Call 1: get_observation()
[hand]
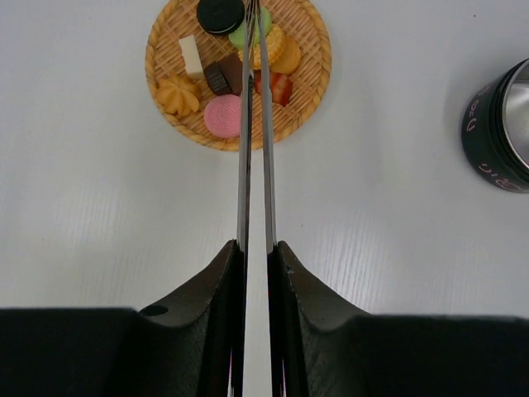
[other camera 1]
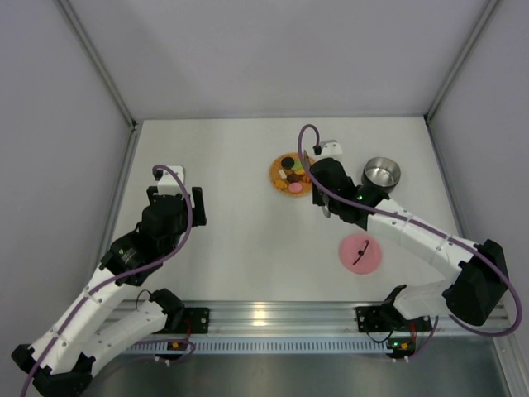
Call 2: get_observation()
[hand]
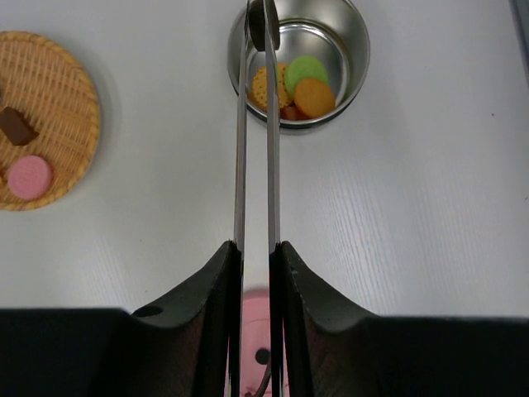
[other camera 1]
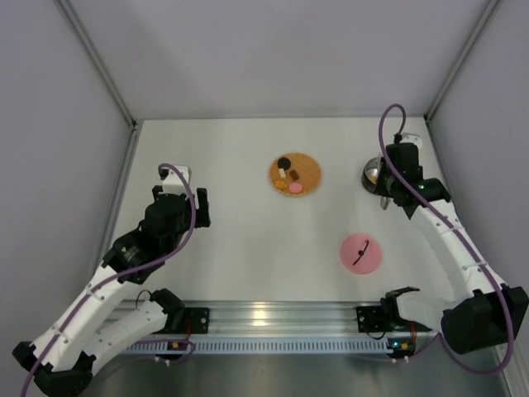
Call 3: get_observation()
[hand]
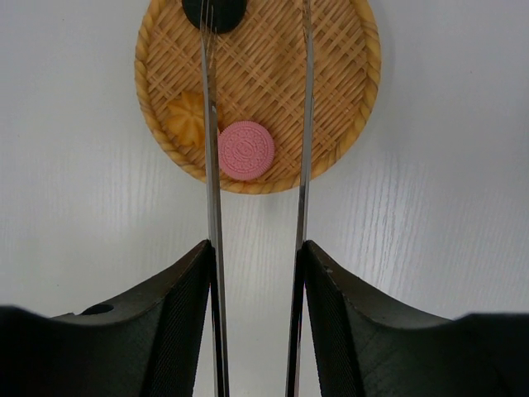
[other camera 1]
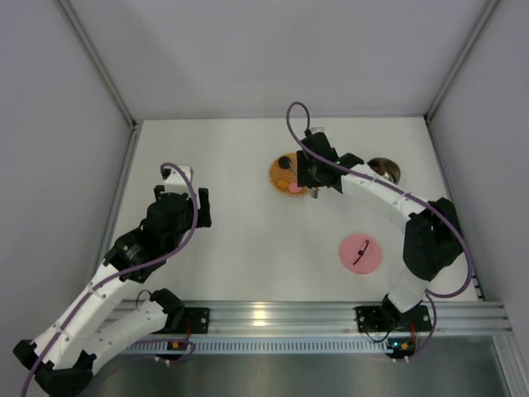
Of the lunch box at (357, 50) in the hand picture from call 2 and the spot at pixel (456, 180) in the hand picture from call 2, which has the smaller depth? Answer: The lunch box at (357, 50) in the hand picture from call 2.
